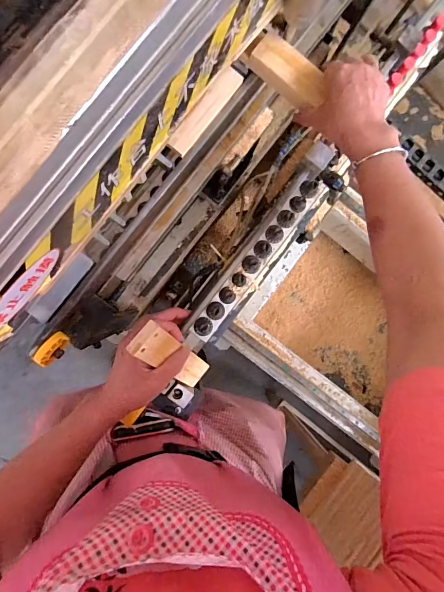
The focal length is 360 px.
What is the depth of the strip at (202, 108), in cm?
46.0
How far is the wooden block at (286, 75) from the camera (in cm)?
44.8
